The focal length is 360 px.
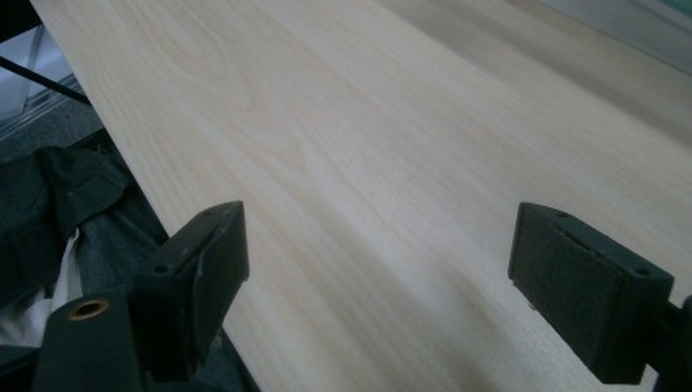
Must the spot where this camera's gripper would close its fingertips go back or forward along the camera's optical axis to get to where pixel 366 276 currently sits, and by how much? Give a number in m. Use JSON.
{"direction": "forward", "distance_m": 0.020}

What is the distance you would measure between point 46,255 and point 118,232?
0.044 m

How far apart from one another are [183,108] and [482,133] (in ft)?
0.484

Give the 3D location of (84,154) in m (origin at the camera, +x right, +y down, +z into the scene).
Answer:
(-0.222, -0.035, 0.299)

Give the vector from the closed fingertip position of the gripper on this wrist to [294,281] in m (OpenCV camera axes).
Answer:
(-0.028, 0.026, 0.023)

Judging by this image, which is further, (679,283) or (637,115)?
(637,115)

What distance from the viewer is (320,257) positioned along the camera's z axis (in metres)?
0.138

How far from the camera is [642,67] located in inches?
6.30

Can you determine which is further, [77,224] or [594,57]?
[77,224]

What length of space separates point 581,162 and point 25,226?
0.330 metres

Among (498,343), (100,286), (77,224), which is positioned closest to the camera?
(498,343)

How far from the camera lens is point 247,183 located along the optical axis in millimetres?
157

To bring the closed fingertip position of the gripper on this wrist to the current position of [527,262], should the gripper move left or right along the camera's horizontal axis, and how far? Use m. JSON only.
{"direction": "right", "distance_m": 0.037}

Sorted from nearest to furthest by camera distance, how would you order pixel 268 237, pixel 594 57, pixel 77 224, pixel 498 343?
pixel 498 343 → pixel 268 237 → pixel 594 57 → pixel 77 224

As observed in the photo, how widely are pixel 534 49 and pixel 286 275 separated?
0.158 meters

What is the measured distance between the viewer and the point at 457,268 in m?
0.130

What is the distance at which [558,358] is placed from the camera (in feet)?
0.374

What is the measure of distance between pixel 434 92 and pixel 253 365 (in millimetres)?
139

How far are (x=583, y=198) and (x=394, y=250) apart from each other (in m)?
0.076

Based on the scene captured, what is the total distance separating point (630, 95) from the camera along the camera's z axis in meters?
0.154

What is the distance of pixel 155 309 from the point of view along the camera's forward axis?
63 mm

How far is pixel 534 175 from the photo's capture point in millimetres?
143

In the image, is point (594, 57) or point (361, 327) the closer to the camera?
point (361, 327)

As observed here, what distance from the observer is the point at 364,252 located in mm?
137

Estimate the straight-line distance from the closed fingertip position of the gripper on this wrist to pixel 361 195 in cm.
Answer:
3.7

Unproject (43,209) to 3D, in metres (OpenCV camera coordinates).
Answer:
(-0.216, 0.010, 0.251)

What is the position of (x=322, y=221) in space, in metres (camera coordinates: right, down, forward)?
(-0.009, 0.010, 0.145)
